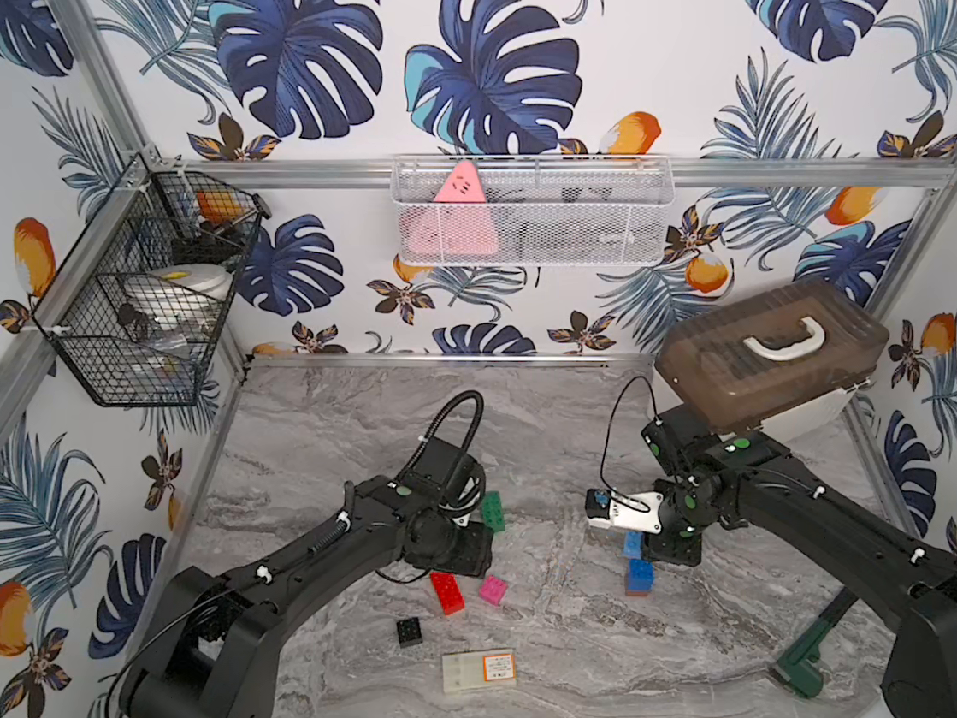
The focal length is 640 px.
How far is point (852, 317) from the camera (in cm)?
100.1
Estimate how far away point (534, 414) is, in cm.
116.3
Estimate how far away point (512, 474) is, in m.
1.077
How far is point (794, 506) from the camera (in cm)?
56.6
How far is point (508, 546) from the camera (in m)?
0.989
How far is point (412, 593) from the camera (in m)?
0.944
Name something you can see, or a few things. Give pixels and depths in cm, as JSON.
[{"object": "brown lidded storage box", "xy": [738, 363], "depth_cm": 94.4}, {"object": "dark green plastic piece", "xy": [798, 666], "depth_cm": 85.7}, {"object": "black small lego brick", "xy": [410, 631], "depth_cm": 88.5}]
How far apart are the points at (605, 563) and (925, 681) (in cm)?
53.3
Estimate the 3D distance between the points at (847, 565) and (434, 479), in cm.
40.9
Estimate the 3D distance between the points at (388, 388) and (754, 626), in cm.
74.1
